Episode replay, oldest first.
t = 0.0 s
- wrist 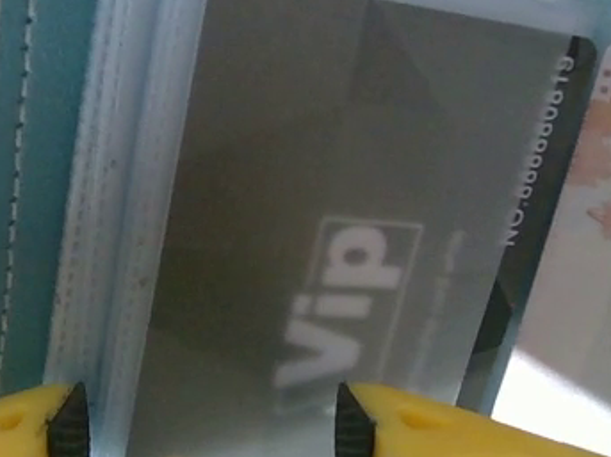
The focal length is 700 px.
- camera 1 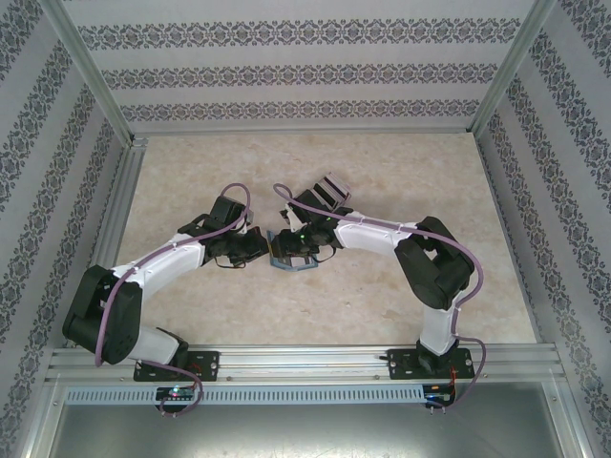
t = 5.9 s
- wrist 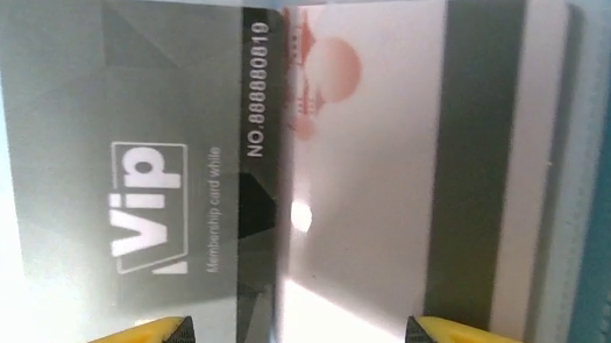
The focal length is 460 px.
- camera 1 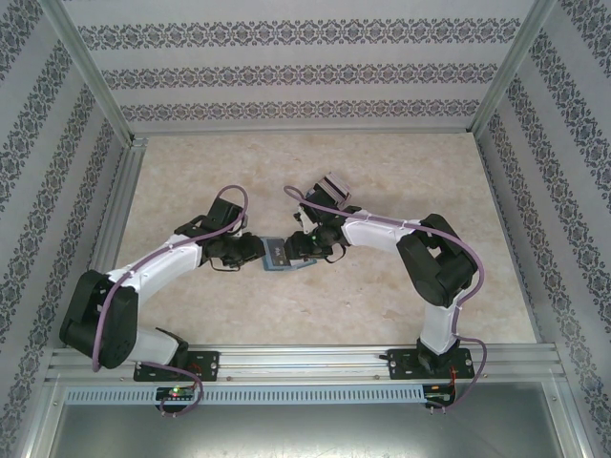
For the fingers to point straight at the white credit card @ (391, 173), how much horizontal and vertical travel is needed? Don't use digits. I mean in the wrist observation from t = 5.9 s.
Right two centimetres and up three centimetres.
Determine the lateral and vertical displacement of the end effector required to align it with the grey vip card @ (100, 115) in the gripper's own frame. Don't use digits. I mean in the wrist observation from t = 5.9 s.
Left four centimetres and up four centimetres.
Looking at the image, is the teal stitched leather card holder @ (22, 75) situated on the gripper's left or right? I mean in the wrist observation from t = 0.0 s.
Left.
